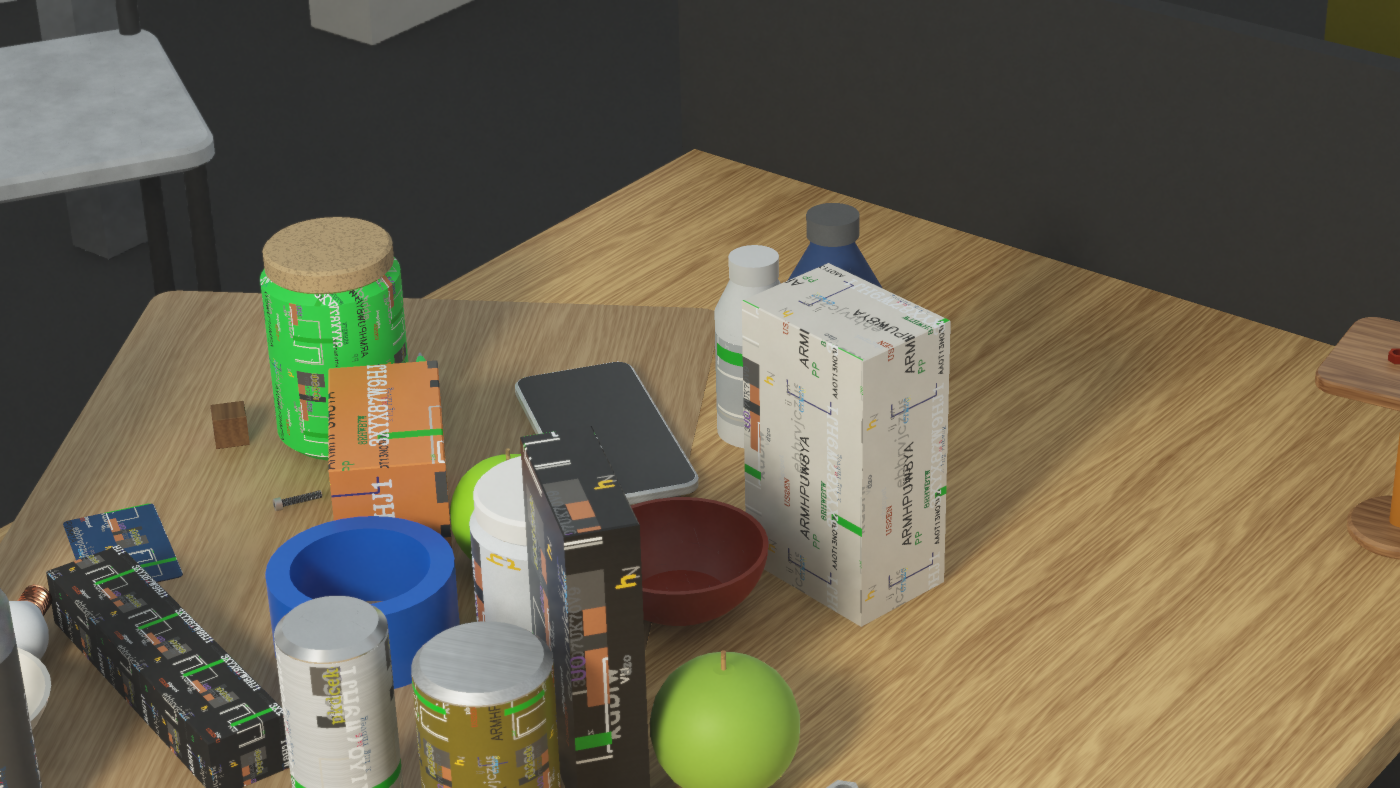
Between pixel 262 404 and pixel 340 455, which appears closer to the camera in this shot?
pixel 340 455

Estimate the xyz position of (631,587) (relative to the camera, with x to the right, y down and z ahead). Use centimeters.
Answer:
(-3.2, 9.2, 129.7)

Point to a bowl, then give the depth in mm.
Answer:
(697, 558), 1551 mm

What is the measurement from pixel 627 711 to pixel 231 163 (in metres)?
3.103

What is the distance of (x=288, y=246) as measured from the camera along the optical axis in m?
1.637

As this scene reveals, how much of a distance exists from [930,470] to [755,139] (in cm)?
57.6

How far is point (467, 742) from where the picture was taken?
4.132 ft

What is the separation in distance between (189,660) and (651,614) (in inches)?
9.70

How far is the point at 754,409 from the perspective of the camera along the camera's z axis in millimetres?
1510

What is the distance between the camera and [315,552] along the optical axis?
1507mm

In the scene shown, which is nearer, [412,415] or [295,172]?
[412,415]

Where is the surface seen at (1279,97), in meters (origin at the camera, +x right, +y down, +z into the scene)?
(0.364, -0.186, 1.721)

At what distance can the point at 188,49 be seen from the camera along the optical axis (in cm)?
472.4

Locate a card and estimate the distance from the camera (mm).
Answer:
(130, 535), 1601 mm

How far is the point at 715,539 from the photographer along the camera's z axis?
155.0 cm

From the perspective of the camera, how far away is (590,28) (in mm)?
4765

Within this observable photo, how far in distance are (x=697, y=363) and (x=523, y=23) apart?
3.105 metres

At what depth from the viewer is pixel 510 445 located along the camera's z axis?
168.3cm

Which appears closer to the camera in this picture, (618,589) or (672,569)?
(618,589)
